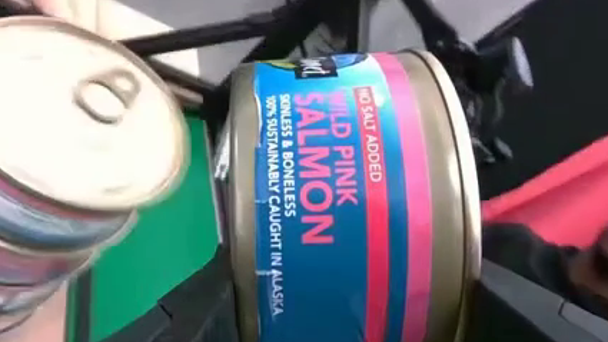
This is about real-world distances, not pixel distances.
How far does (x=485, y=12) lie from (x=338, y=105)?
233.9 centimetres

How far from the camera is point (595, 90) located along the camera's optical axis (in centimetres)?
174.2

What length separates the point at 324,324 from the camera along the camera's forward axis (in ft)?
0.28

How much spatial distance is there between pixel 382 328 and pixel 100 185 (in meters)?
0.12

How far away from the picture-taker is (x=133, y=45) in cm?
61.3

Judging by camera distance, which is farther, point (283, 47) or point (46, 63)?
point (283, 47)

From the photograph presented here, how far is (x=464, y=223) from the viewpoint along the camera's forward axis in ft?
0.27

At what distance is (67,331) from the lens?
0.47m

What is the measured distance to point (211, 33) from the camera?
2.049 ft

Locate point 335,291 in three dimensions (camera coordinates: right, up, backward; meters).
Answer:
(0.006, -0.021, -0.082)

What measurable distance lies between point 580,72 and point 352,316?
205.9 cm

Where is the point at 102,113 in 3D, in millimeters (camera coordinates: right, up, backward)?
(-74, 21, -170)

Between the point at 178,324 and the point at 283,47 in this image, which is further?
the point at 283,47

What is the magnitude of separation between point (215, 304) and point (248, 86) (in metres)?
0.04

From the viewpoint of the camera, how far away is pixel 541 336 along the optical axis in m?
0.06

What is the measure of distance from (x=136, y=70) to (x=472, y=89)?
531mm

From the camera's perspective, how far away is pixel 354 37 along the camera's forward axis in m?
0.62

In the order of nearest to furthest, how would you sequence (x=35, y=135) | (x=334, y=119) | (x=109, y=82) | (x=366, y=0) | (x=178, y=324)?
(x=178, y=324) → (x=334, y=119) → (x=35, y=135) → (x=109, y=82) → (x=366, y=0)

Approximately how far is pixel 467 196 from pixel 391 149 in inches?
0.63

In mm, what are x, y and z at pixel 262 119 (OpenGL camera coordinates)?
(-8, 10, -88)

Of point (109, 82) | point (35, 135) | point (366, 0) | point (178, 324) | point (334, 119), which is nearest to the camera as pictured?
point (178, 324)

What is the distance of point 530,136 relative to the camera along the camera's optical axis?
182.3 centimetres

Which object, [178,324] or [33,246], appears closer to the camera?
[178,324]
